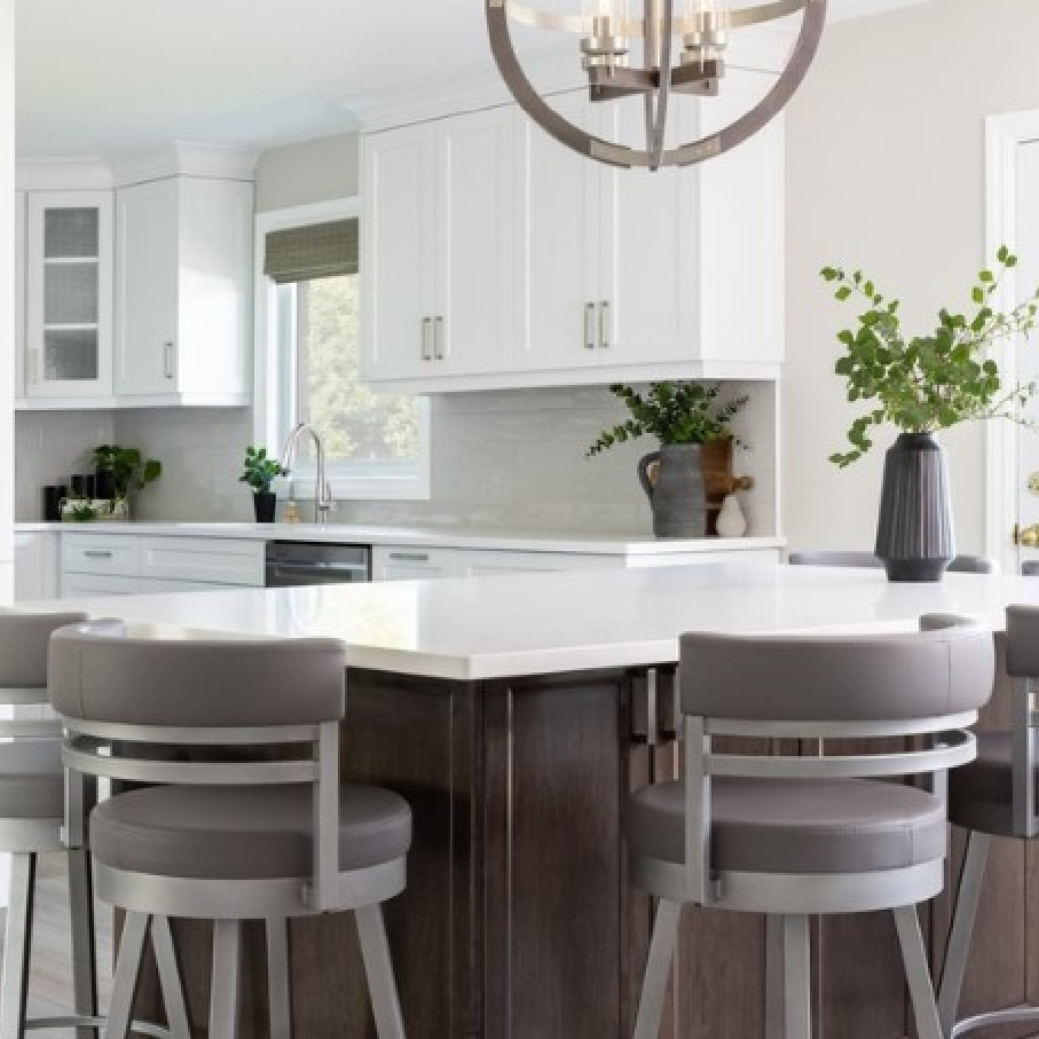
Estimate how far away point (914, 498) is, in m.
3.600
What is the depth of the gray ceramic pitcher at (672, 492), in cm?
558.2
